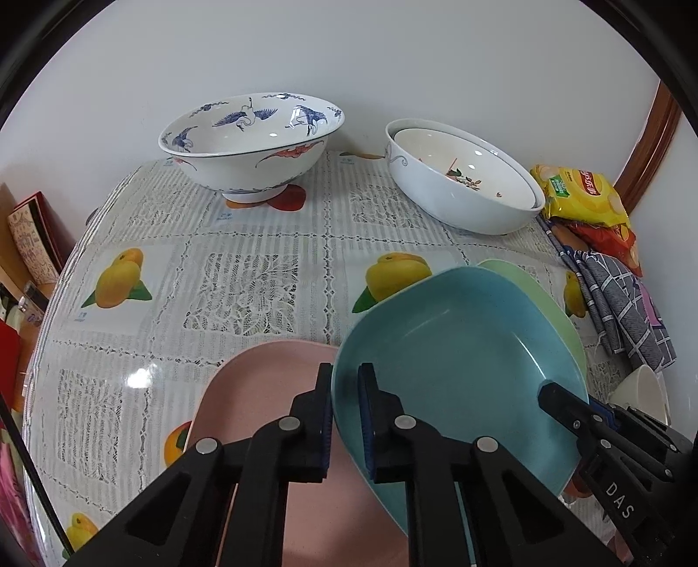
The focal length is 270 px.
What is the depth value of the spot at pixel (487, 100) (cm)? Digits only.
26.3
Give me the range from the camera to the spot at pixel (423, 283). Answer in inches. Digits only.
5.5
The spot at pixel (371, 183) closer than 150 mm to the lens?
no
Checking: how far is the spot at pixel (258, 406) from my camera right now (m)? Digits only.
0.136
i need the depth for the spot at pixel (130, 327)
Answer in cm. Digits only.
15.5
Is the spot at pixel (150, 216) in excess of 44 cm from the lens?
no
